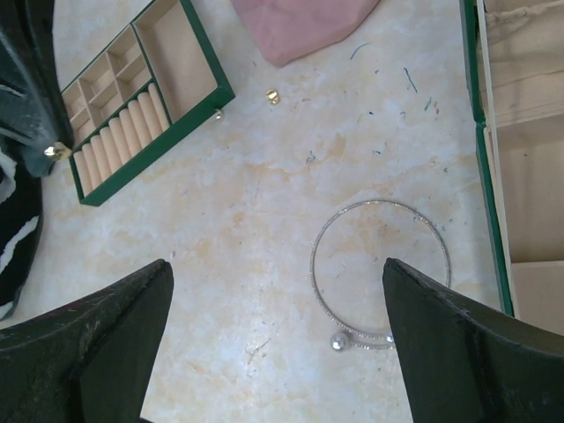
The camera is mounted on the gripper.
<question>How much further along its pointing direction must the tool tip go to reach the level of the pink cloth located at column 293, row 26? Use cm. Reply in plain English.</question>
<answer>Estimated 26.4 cm.</answer>
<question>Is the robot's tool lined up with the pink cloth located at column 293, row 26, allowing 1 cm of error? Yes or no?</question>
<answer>No.</answer>
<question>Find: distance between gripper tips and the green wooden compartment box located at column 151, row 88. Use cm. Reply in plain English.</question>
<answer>My estimate: 32.5 cm.</answer>
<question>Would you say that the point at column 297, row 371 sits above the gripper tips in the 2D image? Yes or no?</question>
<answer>No.</answer>
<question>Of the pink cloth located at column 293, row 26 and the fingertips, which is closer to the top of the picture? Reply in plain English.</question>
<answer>The pink cloth located at column 293, row 26 is closer to the top edge than the fingertips.</answer>
